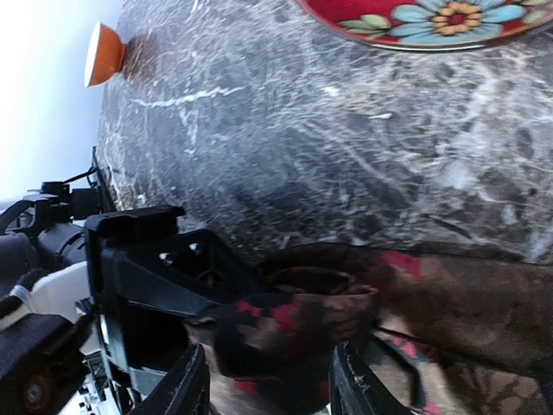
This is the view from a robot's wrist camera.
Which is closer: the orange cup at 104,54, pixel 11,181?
The orange cup at 104,54.

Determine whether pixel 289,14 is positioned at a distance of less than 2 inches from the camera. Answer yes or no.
No.

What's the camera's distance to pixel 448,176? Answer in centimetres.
Approximately 9.3 centimetres.

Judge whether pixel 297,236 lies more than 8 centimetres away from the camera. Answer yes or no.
Yes.

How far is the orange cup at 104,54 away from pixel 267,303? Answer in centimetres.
Approximately 47.4 centimetres.

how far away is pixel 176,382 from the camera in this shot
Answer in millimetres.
Approximately 67 millimetres.

